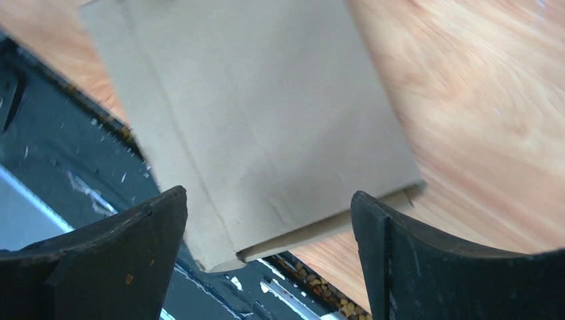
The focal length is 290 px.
Depth-wise, along the approach, the paper box seen at (x=267, y=129) lies in front of the fingers by six centimetres.
